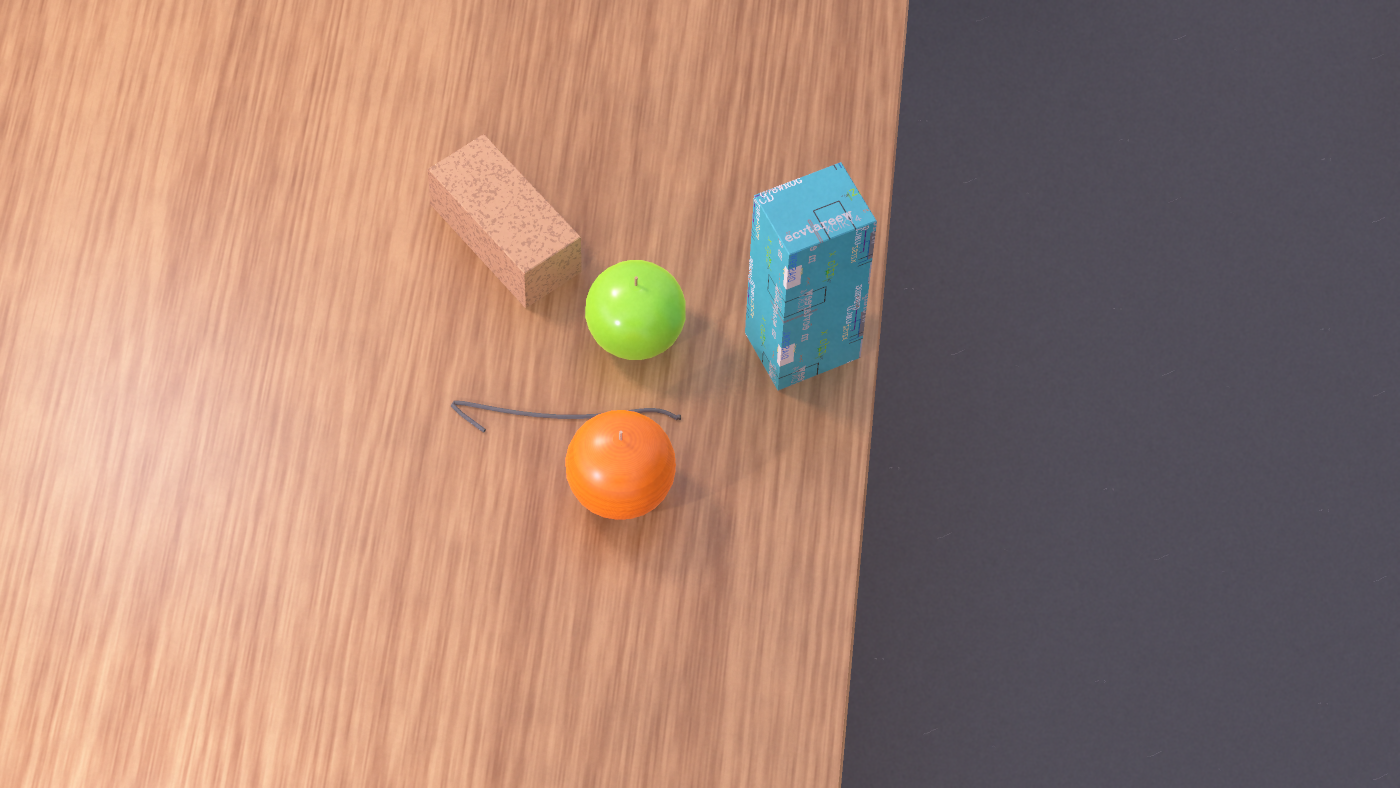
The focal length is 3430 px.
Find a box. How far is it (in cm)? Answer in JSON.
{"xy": [505, 220], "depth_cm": 271.1}
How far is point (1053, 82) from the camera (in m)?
3.700
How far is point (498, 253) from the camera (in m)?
2.710
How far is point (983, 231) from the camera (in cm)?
359.7
